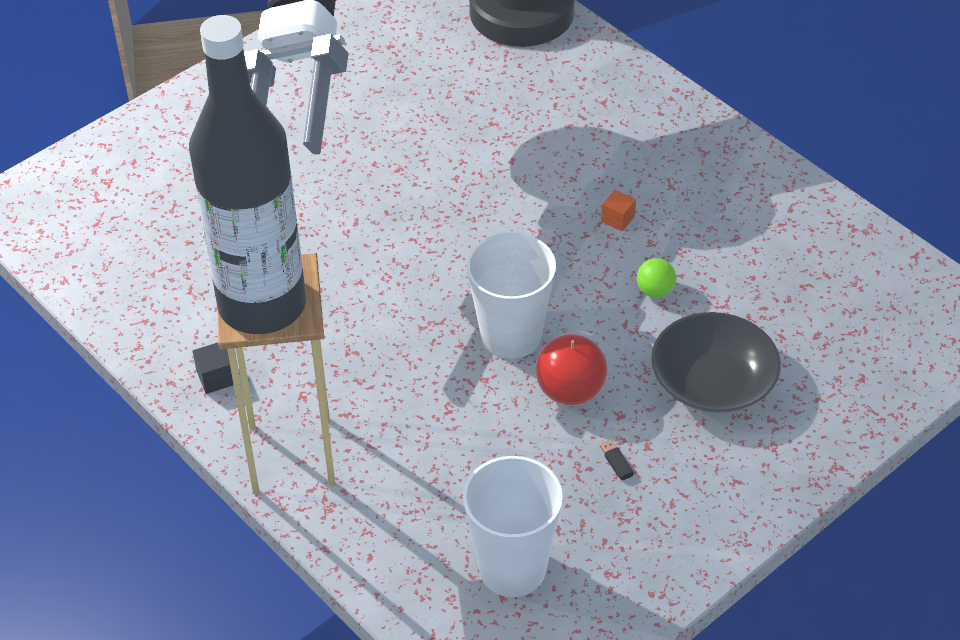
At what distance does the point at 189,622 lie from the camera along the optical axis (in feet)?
7.902

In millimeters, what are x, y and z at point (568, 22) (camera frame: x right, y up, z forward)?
(101, 341, 2169)

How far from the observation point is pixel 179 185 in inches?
79.64

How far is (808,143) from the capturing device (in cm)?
296.4

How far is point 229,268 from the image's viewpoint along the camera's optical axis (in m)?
1.532

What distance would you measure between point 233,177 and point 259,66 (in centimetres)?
37.0

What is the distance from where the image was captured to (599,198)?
6.569ft

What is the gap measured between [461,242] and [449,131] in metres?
0.167

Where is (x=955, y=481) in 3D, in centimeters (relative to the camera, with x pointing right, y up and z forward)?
(63.7, -21.6, 253.6)

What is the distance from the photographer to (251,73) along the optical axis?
1.796m

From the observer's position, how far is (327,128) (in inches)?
81.79

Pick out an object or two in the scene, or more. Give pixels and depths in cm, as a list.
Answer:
- USB stick (616,460): 176.7 cm
- cup (511,276): 186.2 cm

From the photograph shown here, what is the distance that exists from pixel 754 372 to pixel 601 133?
36.9 cm

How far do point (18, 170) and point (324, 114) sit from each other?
455 mm

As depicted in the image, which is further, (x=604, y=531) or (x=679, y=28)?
(x=679, y=28)

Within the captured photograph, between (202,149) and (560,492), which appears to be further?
(560,492)

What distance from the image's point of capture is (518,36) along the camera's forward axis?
2.145 metres

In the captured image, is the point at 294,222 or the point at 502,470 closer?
the point at 294,222
